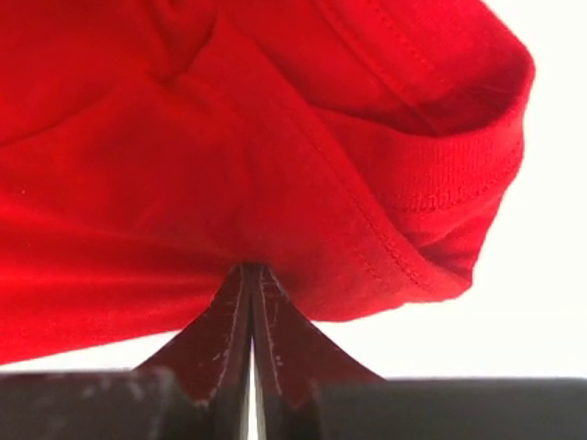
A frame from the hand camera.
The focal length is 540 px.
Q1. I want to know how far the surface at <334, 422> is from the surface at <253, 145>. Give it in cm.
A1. approx. 10.2 centimeters

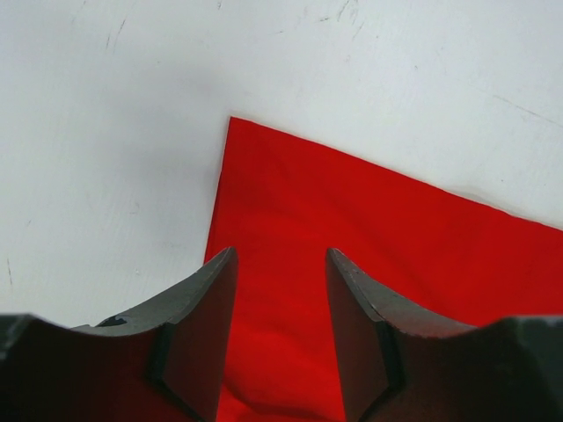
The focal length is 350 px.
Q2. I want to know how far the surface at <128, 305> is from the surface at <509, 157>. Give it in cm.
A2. approx. 30.0 centimeters

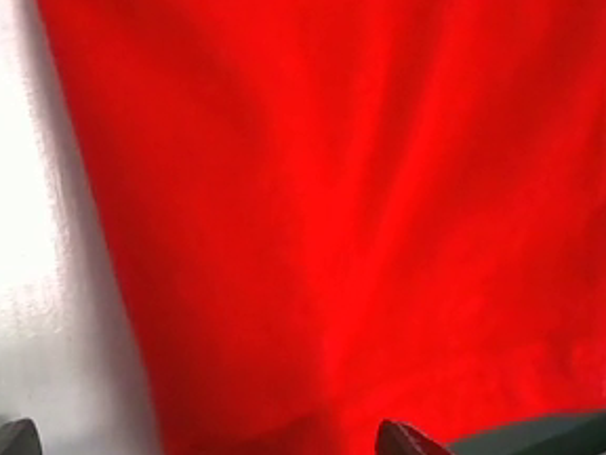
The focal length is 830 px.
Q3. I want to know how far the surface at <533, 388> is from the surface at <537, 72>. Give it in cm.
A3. approx. 7.6 centimeters

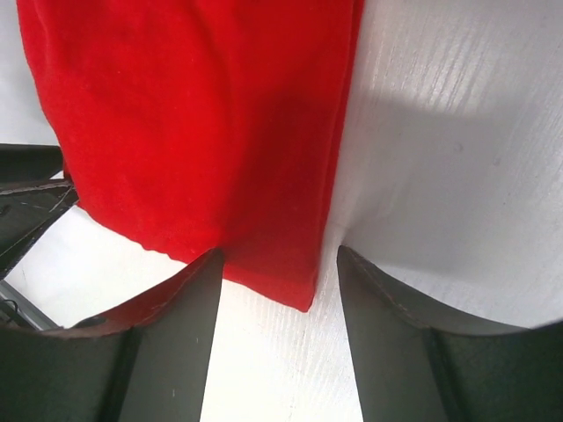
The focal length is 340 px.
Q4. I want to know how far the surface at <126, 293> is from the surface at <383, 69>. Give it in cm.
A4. approx. 25.0 centimeters

